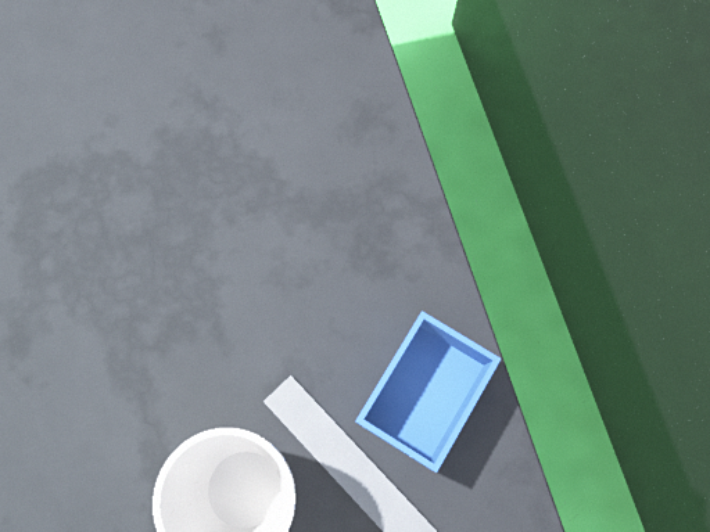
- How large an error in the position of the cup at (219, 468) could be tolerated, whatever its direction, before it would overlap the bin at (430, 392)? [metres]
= 0.055
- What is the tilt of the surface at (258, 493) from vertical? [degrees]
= 90
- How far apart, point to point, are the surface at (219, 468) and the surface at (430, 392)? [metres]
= 0.167
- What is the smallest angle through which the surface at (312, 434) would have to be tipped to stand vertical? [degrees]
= 90
